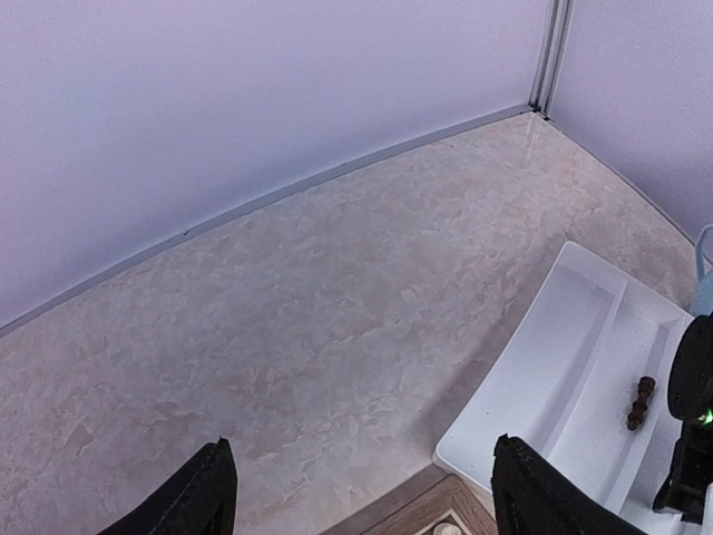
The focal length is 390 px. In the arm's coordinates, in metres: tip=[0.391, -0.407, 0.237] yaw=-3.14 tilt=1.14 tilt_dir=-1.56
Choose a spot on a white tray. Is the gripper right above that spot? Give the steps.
White tray: at (595, 331)
Going straight down, the gripper lands at: (370, 512)
Error right in the picture ≈ 0.235 m
Error up in the picture ≈ 0.147 m
Picture right, in the arm's axes = (cos(yaw), sin(yaw)) = (cos(-3.14), sin(-3.14)) = (-1.000, -0.002)
Picture up, in the arm's axes = (-sin(yaw), cos(yaw)) = (0.002, -1.000)
Move = error right × picture right + error up × picture up = 0.235 × (-1.000, -0.002) + 0.147 × (0.002, -1.000) = (-0.235, -0.147) m
Target = tip + move = (0.391, -0.407) + (-0.235, -0.147) = (0.156, -0.554) m
Length of the move = √((-0.235)² + (-0.147)²) = 0.277 m
Lined up (within 0.02 m)? 0.277 ≥ 0.02, so no
